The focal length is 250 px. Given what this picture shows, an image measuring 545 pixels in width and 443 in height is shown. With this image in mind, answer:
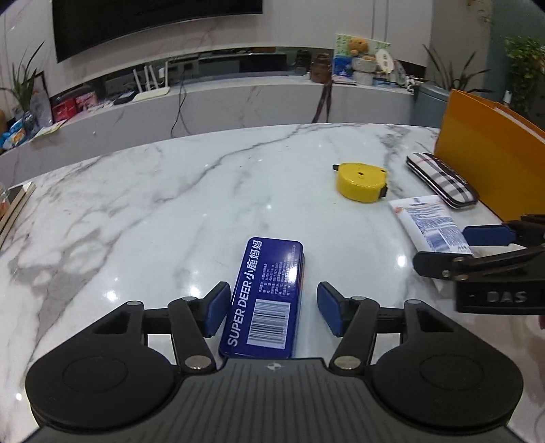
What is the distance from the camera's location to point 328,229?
0.208 meters

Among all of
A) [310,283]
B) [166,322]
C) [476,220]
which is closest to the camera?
[166,322]

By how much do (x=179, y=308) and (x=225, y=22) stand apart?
1460 mm

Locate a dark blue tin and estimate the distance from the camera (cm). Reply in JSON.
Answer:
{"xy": [267, 296], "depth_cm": 13.9}

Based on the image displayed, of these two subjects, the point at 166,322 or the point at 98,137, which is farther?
the point at 98,137

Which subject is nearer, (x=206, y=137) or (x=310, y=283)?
(x=310, y=283)

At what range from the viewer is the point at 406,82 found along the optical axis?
4.138 ft

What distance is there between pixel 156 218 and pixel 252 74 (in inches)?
53.20

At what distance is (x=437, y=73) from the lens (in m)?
1.292

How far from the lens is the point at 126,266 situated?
0.178 meters

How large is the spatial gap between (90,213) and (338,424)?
0.292m

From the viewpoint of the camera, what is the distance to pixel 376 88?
1158 mm

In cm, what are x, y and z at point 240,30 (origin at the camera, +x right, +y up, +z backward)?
(-17.5, 106.1, -104.9)

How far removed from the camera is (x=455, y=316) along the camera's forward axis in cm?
14.1

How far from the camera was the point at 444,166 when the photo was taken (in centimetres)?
26.1

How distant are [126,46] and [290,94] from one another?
975 millimetres

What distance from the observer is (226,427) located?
0.040m

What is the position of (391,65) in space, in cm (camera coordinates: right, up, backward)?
(71.6, 99.3, -119.6)

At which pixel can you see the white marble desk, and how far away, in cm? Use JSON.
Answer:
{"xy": [153, 211], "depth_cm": 22.7}
